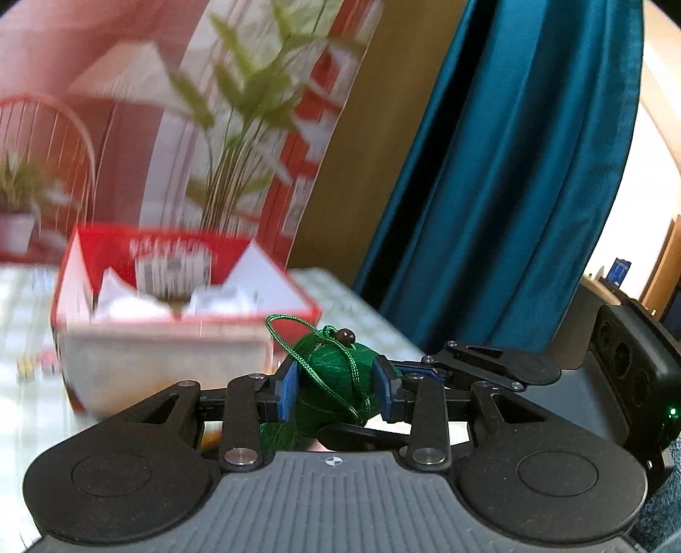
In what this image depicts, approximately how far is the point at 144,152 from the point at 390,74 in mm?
619

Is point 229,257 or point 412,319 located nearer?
point 229,257

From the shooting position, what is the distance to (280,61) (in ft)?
1.751

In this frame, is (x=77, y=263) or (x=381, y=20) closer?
(x=77, y=263)

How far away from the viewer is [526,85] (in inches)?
19.12

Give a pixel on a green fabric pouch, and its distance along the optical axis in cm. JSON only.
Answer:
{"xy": [336, 374], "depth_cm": 13.4}

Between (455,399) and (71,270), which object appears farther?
(71,270)

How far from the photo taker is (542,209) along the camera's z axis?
0.498m

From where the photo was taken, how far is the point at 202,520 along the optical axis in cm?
4.0

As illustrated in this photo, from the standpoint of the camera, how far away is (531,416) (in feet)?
0.233

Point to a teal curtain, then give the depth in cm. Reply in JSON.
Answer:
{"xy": [511, 170], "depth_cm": 53.7}

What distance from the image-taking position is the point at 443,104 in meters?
0.758

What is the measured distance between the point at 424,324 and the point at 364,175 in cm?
41.7

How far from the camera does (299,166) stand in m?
0.685

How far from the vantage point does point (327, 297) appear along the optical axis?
2.295ft

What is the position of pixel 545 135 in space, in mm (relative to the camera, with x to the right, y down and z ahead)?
(411, -297, 483)

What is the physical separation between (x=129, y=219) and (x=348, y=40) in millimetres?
614

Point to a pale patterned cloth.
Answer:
(26, 323)

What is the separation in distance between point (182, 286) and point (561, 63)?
2.877 ft

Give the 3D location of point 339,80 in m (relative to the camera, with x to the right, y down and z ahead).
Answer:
(0.003, -0.463, 0.618)
